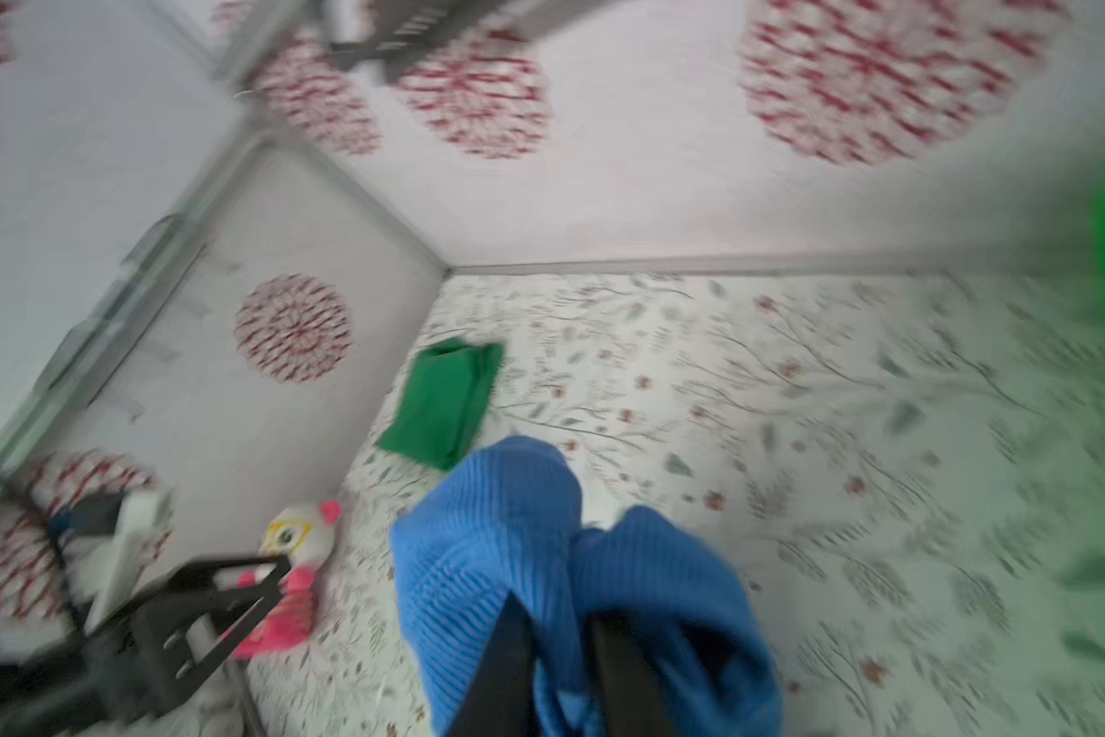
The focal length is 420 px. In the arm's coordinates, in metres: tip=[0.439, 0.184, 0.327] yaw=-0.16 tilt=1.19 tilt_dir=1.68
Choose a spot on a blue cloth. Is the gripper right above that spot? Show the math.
Blue cloth: at (493, 537)
Going straight down, the gripper lands at: (795, 667)
Error right in the image ≈ -0.004 m
Error up in the image ≈ 0.010 m
Image right, in the arm's axes = (cos(yaw), sin(yaw)) = (cos(-0.16), sin(-0.16)) = (0.987, -0.159)
Image up, in the arm's axes = (-sin(yaw), cos(yaw)) = (0.159, 0.987)
Move = error right * image right + error up * image up = -0.004 * (0.987, -0.159) + 0.010 * (0.159, 0.987) = (-0.002, 0.011) m
Target = tip + move = (0.439, 0.184) + (-0.002, 0.011) = (0.437, 0.195) m
Length of the move = sqrt((-0.002)^2 + 0.011^2) = 0.011 m
Lined up (within 0.02 m)? 0.011 < 0.02, so yes
